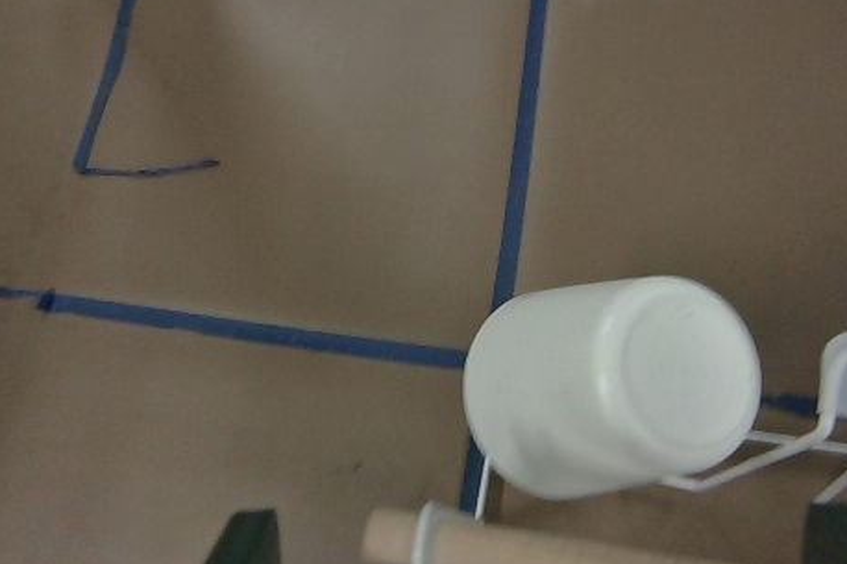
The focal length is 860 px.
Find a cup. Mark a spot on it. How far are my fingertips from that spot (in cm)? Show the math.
Where the fingertips would meet: pixel (536, 525), depth ≈ 16.0 cm
Cup: pixel (614, 383), depth ≈ 24.8 cm
Ahead = object depth − fingertip depth = 24.8 − 16.0 = 8.8 cm
Right of the fingertips ≈ 2.9 cm
Down from the fingertips ≈ -0.9 cm
Distance = √(ahead² + right² + down²) = √(8.8² + 2.9² + (-0.9)²) = 9.3 cm
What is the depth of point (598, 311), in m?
0.262
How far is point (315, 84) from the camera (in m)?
0.477
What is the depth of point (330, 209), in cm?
45.0
